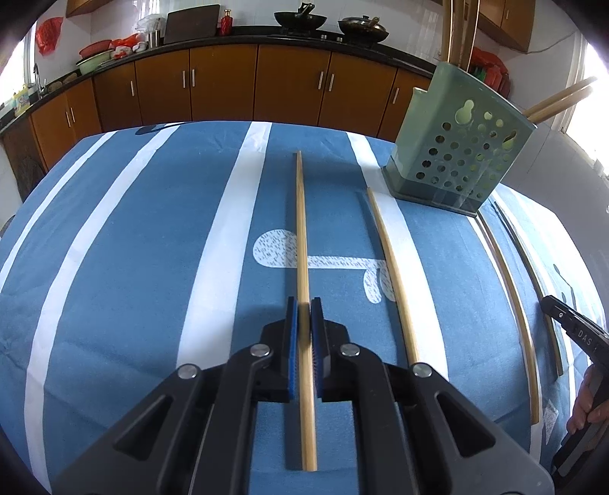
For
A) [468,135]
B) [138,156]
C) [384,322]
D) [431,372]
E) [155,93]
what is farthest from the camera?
[155,93]

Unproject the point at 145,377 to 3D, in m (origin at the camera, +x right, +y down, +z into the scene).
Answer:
(-0.085, 0.069, 0.089)

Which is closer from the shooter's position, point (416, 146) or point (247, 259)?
point (247, 259)

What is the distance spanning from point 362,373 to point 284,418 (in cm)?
6.2

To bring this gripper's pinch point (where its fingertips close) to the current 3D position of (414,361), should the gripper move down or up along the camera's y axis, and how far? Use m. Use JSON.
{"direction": "down", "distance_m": 0.031}

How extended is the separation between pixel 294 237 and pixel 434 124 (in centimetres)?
15.2

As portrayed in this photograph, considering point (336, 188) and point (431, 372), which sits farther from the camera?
point (336, 188)

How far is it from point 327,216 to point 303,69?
1.210 metres

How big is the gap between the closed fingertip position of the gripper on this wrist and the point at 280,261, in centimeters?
3.7

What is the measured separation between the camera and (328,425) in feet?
0.301

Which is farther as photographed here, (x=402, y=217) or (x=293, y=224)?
(x=402, y=217)

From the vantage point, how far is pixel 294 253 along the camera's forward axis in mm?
158

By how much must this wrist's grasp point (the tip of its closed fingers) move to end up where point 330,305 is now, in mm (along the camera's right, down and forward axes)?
(16, 0, 6)

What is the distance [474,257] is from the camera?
0.186 meters

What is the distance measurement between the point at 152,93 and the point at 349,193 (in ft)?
4.872

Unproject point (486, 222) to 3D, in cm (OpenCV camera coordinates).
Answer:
(23.1, -3.2, 22.8)

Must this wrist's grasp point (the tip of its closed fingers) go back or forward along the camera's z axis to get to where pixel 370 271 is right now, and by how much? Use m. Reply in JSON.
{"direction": "forward", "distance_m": 0.026}

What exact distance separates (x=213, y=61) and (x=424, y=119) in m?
1.280

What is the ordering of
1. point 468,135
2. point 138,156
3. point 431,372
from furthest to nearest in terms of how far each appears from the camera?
point 138,156, point 468,135, point 431,372

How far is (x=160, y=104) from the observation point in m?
1.019

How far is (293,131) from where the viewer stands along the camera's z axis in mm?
282

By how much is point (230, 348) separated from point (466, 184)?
260mm

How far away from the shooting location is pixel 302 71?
981 mm

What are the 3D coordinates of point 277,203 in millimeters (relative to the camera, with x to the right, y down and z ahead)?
(-22, -36, 186)

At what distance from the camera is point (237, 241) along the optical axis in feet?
0.514

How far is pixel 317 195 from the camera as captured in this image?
0.201 metres

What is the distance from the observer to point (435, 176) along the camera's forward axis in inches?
7.76
